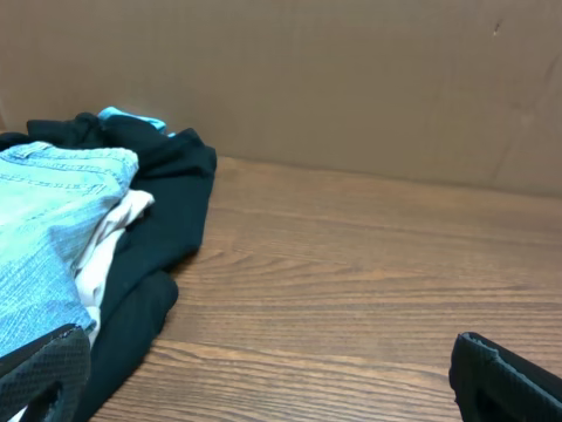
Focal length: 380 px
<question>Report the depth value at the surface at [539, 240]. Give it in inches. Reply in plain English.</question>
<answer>From the viewpoint of this photo, the surface at [539, 240] is 20.1 in away.</answer>
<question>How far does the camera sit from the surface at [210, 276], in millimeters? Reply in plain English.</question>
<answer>The surface at [210, 276] appears at a camera distance of 363 mm.</answer>
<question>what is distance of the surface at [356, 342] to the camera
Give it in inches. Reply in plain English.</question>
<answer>The surface at [356, 342] appears at a camera distance of 12.5 in.</answer>
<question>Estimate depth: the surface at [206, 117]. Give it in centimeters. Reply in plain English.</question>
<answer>The camera is separated from the surface at [206, 117] by 58.8 cm.</answer>
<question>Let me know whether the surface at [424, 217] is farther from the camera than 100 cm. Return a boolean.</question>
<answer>False</answer>
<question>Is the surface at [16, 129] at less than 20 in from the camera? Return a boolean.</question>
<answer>False</answer>
